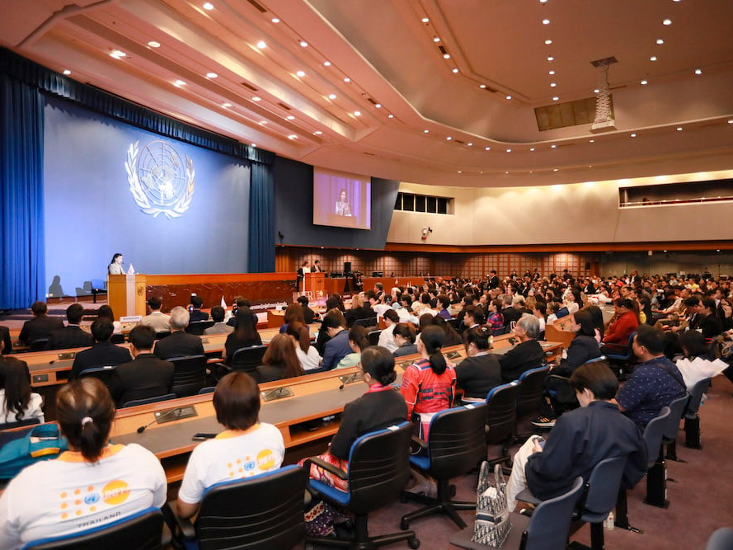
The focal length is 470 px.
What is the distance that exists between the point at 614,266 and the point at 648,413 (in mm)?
21929

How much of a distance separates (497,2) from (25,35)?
9310 mm

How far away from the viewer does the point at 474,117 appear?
16886 millimetres

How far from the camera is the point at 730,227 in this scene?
1958 centimetres

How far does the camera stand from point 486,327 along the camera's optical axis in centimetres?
399

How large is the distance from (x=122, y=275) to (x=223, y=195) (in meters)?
5.98

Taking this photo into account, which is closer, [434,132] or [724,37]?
[724,37]

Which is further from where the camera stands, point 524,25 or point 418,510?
point 524,25

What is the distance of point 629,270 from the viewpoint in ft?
74.3

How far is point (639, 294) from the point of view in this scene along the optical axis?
975 centimetres

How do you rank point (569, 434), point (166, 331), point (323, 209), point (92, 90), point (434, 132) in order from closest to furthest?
point (569, 434) < point (166, 331) < point (92, 90) < point (434, 132) < point (323, 209)

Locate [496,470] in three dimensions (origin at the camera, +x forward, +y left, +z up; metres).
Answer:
(2.45, -0.67, -1.01)

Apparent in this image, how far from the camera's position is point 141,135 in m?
11.9

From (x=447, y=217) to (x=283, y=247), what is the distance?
975 cm

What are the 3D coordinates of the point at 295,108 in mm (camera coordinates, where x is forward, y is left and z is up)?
(12486, 1897, 4441)

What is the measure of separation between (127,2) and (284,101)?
186 inches

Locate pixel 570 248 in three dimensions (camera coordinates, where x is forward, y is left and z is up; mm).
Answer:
(23283, -9994, 1294)

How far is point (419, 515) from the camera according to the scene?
308 centimetres

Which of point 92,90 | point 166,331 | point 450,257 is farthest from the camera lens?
point 450,257

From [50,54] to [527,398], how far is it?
1010 centimetres

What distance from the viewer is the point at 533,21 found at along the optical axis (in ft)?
36.9

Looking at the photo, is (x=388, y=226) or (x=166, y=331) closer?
(x=166, y=331)

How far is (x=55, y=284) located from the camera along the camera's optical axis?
997 cm
